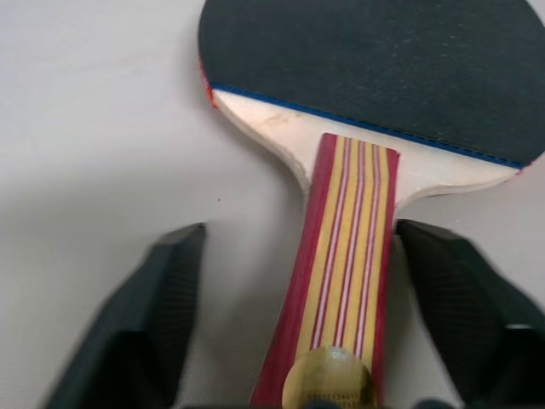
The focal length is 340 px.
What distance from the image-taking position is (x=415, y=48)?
131mm

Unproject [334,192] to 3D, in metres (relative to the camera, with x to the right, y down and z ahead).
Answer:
(0.018, -0.004, 0.094)

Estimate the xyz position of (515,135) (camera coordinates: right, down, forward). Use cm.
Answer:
(9.0, -2.5, 12.1)

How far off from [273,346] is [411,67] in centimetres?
11.2

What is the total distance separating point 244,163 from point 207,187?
0.056 feet

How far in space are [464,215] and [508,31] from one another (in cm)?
7.8

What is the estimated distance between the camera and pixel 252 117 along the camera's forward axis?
111 millimetres

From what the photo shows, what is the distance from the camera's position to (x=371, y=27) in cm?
13.3

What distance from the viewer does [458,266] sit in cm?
7.2

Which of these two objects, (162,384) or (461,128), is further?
(461,128)

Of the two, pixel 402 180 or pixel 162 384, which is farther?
pixel 402 180

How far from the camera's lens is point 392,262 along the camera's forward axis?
10.2cm

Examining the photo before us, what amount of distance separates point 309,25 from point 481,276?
0.357 ft

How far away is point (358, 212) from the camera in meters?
0.09

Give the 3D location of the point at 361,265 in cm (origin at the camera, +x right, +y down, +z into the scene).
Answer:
(2.4, 1.5, 8.6)

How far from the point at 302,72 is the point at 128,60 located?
7.8 cm

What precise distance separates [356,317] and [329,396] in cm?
1.8

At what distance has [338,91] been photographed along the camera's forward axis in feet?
0.39

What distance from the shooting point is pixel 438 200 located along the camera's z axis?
113 mm

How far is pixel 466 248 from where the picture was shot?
2.96 inches
